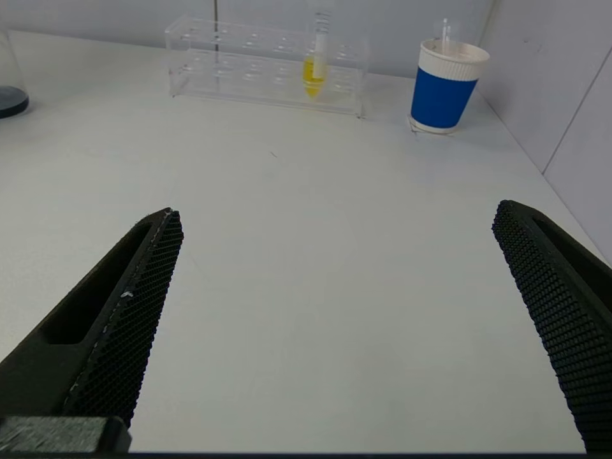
Could you figure out which of the counter @ (303,255) and pixel (115,47) is farther away?
Answer: pixel (115,47)
In this image, which is closer: pixel (531,414) or pixel (533,184)?
Answer: pixel (531,414)
Looking at this photo, what's the depth of pixel (331,110), in millimetres? Leave out the unit.
Answer: 522
Measure the straight-line distance from the counter @ (303,255) to pixel (560,414). I need it in millimetres. Leave out the unit.
Answer: 187
